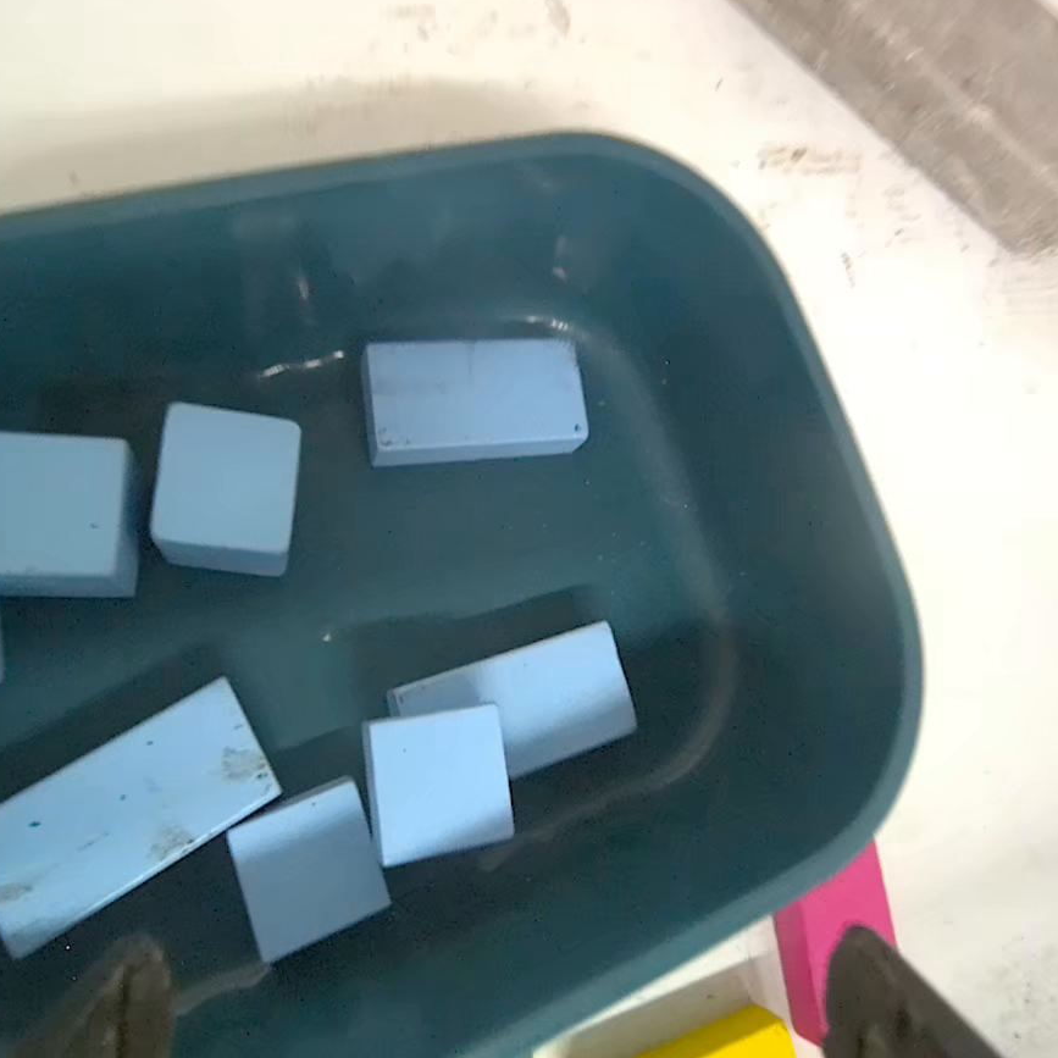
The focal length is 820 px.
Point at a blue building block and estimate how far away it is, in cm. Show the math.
Pixel: (117, 812)
Opposite edges: (83, 756), (153, 875)
Size in pixels = sqrt((153 - 83)^2 + (875 - 756)^2) = 138 px
Actual size: about 2.9 cm
Depth = focal length * actual size / size in pixels = 820 * 2.9 / 138 = 17.2 cm
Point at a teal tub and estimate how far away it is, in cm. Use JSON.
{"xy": [103, 298], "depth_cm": 18.8}
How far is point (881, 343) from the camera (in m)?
0.291
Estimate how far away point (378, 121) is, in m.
0.256
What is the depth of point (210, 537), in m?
0.186
